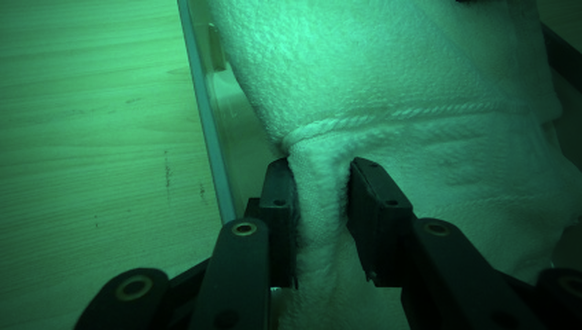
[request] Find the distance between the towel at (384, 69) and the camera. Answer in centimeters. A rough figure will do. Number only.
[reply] 11
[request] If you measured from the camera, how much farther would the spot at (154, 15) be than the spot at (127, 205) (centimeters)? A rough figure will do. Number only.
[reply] 11
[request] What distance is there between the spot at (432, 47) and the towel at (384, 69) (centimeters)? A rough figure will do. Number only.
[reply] 3
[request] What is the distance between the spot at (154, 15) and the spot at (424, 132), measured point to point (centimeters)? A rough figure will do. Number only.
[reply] 29
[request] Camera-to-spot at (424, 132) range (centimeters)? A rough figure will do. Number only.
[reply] 12
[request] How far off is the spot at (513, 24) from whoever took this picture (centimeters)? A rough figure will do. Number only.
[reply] 17
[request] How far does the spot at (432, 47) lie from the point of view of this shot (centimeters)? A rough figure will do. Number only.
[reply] 13
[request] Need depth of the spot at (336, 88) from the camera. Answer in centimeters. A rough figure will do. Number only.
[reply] 10
